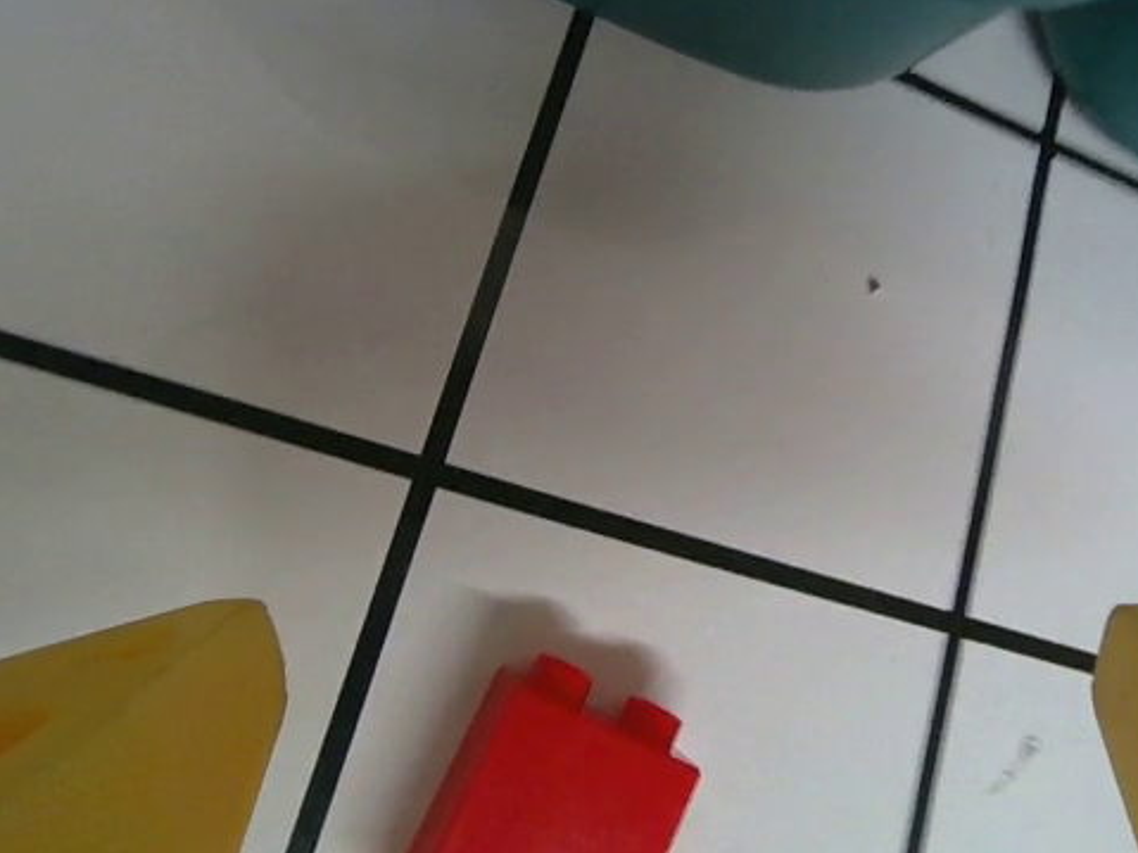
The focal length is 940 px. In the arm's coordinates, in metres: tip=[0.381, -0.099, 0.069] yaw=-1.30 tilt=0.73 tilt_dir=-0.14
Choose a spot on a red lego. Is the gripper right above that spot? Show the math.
Red lego: pixel (554, 787)
Where the gripper would land: (554, 591)
Gap right in the picture ≈ -0.003 m
Gap up in the picture ≈ -0.025 m
Picture right, in the arm's axes = (cos(yaw), sin(yaw)) = (cos(-1.30), sin(-1.30)) = (0.267, -0.964)
Picture up, in the arm's axes = (-sin(yaw), cos(yaw)) = (0.964, 0.267)
Move = gap right × picture right + gap up × picture up = -0.003 × (0.267, -0.964) + (-0.025) × (0.964, 0.267) = (-0.025, -0.004) m
New position = tip + move = (0.381, -0.099) + (-0.025, -0.004) = (0.356, -0.103) m
Length of the move = √((-0.025)² + (-0.004)²) = 0.025 m
Lined up (within 0.02 m)? 0.025 ≥ 0.02, so no
